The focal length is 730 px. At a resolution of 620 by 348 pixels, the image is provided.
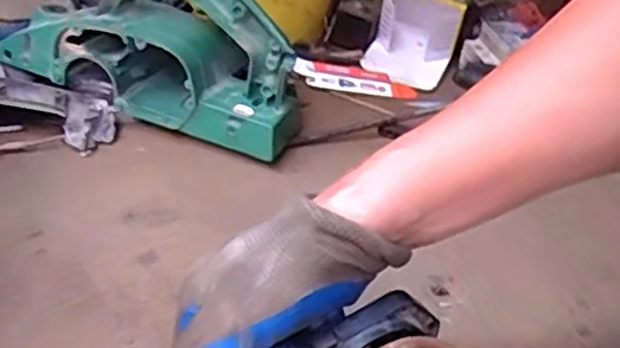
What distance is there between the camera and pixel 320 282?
0.347 meters

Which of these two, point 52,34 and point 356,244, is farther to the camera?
point 52,34

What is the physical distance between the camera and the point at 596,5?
36.2cm

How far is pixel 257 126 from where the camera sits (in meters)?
0.623

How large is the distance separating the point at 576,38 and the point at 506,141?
0.204ft

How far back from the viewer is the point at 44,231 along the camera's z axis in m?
0.531

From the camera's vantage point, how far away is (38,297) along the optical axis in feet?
1.570

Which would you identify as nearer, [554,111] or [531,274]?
[554,111]

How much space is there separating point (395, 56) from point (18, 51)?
405 millimetres

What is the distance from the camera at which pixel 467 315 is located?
0.521m

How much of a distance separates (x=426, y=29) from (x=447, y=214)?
1.698 ft

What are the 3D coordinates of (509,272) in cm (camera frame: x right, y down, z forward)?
(15.2, 7.6, 56.3)

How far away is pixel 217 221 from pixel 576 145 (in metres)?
0.308

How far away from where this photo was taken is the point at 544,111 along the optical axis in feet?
1.131

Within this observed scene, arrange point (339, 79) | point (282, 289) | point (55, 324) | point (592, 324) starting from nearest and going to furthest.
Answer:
point (282, 289)
point (55, 324)
point (592, 324)
point (339, 79)

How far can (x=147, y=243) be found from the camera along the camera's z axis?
1.756ft

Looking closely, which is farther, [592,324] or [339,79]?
[339,79]

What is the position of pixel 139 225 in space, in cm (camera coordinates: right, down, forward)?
(-12.9, 3.9, 55.0)

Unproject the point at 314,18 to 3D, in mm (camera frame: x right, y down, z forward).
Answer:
(5, -174, 832)

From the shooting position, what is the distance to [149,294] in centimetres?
48.9

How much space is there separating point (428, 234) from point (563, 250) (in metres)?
0.264

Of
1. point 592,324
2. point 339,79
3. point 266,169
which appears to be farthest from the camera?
point 339,79

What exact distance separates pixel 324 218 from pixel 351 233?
1.5 cm
